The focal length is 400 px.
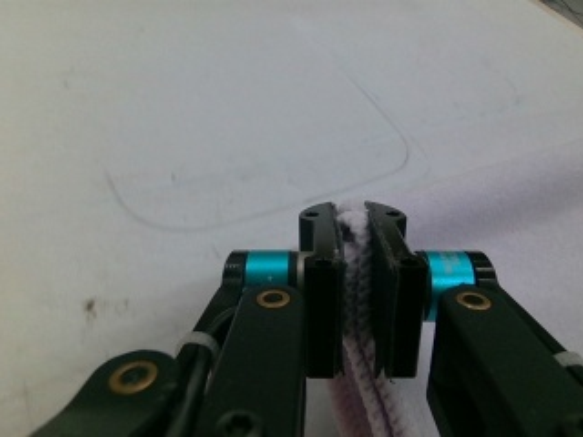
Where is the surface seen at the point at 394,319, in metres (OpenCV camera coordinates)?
(0.021, 0.020, 0.078)

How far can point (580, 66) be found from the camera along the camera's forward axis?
13.39 inches

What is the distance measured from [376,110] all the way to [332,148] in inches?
1.93

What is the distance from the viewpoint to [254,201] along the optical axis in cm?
16.1

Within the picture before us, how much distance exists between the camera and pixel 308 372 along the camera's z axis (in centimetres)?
8.2

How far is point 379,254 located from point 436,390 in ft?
0.10

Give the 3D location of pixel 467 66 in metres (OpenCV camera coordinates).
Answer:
(0.131, -0.113, 0.286)

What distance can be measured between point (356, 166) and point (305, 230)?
0.324 ft

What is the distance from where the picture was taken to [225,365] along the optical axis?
5.5 cm

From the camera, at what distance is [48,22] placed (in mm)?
206

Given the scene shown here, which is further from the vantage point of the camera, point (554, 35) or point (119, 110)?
point (554, 35)

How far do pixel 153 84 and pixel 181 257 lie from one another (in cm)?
9.9

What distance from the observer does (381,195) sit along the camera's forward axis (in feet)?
0.59

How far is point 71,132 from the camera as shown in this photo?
0.16 m

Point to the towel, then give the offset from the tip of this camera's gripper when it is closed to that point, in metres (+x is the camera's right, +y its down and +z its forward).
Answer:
[563, 226], offset (0.124, -0.003, 0.081)

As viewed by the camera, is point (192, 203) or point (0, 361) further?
point (192, 203)

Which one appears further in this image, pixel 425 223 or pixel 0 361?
pixel 425 223

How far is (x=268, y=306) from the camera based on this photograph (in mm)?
69
